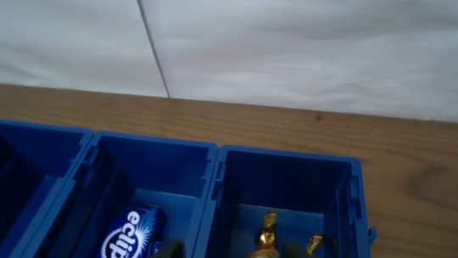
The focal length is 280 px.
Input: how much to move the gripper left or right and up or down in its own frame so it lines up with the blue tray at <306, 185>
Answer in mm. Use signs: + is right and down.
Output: (54, 51)
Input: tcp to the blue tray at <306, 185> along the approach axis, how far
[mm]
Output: 111
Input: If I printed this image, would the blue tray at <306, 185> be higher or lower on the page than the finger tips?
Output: higher
